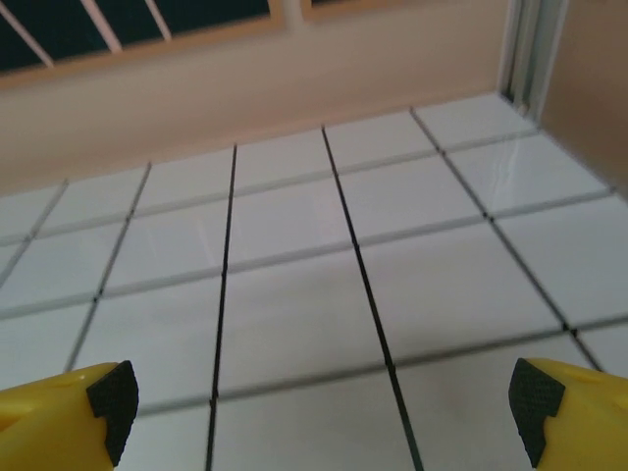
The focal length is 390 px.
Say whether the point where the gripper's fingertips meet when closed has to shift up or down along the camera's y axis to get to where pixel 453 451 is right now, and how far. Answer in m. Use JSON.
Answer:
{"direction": "down", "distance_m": 0.063}

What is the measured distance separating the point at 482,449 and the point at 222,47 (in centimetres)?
41.6

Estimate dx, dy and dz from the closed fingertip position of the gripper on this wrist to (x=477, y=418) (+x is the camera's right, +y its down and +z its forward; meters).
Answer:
(0.077, 0.052, 0.093)

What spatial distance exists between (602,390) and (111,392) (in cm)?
9.9

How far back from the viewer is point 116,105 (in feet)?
1.417

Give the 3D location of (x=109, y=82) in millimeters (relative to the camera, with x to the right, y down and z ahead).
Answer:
(-222, -170, 417)

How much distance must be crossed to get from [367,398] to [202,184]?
27.0cm

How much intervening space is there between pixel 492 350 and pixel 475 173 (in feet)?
0.558

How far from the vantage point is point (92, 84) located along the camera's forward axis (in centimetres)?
41.6

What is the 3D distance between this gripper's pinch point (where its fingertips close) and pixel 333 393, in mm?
124

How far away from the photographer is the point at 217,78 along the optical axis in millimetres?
425

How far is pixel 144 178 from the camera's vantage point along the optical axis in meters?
0.419

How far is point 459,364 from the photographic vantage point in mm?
207

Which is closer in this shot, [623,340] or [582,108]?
[623,340]

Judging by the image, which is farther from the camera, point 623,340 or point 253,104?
point 253,104

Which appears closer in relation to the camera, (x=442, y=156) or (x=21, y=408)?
(x=21, y=408)

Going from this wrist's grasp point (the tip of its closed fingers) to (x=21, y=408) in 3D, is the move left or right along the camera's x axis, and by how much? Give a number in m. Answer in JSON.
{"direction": "left", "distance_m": 0.055}

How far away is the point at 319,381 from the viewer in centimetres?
21.4

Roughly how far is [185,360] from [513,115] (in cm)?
37.4

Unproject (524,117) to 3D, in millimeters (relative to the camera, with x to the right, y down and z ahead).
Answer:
(208, -121, 380)

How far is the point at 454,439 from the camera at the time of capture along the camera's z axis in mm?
181

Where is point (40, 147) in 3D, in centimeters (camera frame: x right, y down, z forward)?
(-32.3, -10.9, 45.4)

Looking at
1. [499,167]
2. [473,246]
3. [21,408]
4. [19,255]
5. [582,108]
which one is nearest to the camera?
[21,408]

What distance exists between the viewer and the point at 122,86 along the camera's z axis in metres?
0.421

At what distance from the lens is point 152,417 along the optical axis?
0.703ft

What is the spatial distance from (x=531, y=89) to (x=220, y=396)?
0.451 m

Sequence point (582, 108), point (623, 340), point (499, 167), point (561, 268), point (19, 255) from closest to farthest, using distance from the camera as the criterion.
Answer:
point (623, 340), point (561, 268), point (499, 167), point (19, 255), point (582, 108)
